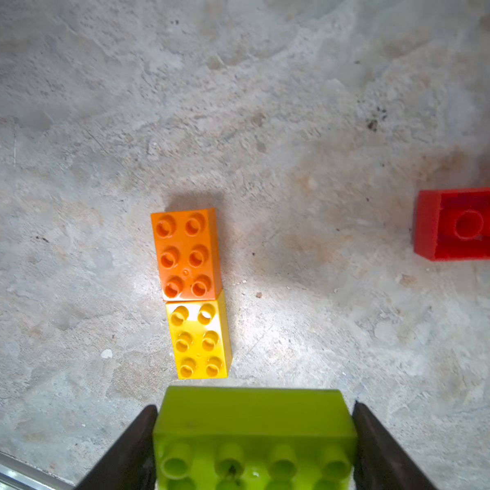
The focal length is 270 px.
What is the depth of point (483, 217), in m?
0.132
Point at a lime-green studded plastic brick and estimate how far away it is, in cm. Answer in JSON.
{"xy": [233, 437], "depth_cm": 7.8}
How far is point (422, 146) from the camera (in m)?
0.146
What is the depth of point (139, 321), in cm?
18.8
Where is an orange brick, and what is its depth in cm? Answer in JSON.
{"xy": [184, 230], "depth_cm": 15.1}
